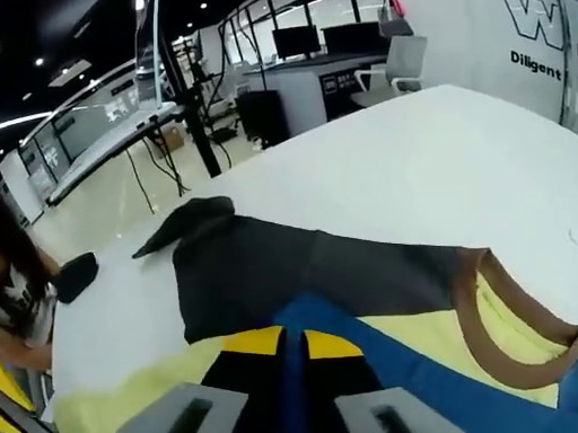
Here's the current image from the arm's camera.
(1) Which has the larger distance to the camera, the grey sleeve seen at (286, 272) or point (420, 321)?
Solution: The grey sleeve seen at (286, 272) is the more distant one.
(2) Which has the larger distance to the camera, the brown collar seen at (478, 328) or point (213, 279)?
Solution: Point (213, 279) is the more distant one.
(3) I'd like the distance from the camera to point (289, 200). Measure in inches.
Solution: Its depth is about 10.7 in.
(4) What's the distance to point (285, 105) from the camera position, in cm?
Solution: Maybe 210.1 cm.
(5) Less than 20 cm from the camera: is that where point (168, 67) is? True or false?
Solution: False
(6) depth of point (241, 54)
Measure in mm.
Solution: Roughly 4819 mm.
